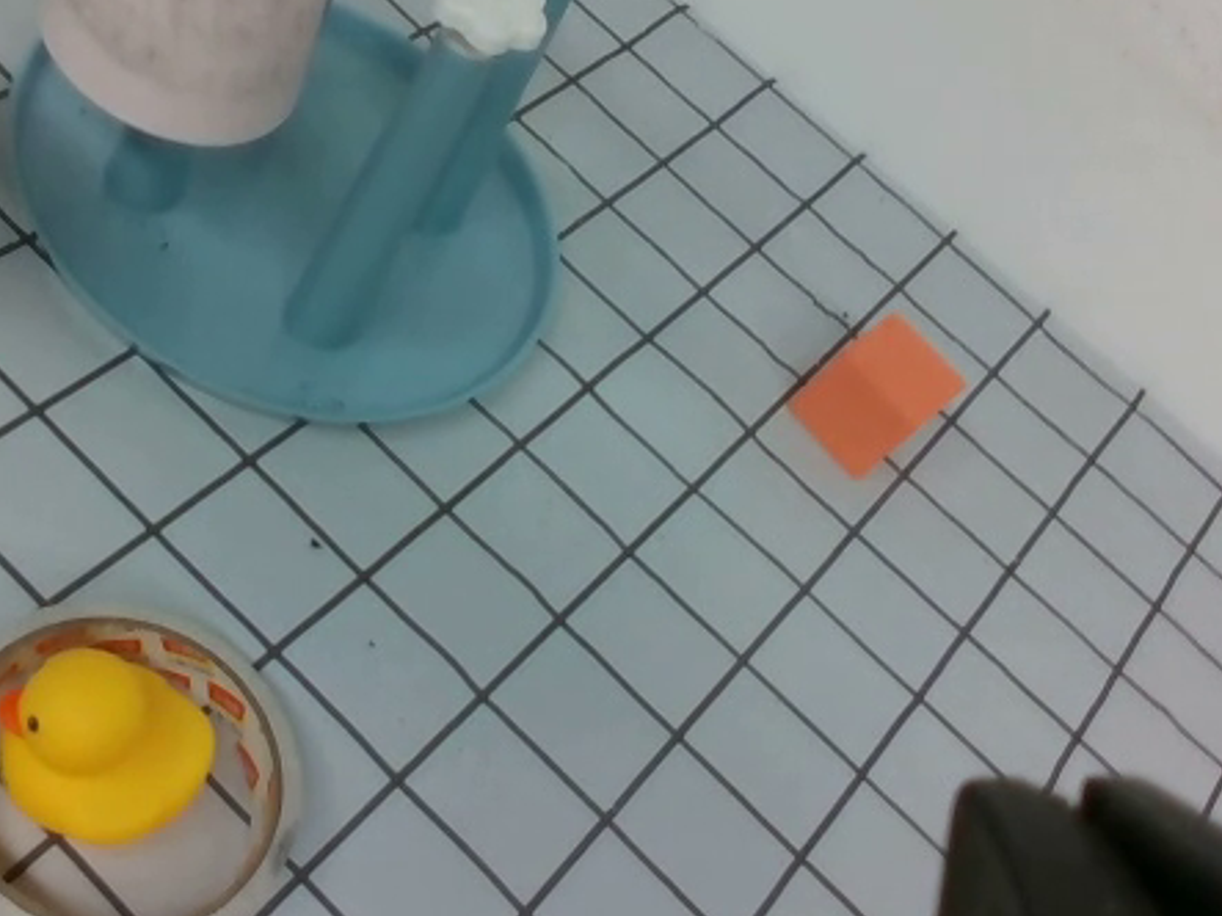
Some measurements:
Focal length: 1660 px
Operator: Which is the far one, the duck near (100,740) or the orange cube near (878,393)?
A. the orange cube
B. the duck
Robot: A
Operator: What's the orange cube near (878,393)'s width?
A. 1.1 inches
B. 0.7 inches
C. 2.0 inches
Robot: C
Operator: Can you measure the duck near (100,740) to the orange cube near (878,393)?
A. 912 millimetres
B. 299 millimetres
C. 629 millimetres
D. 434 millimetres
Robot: B
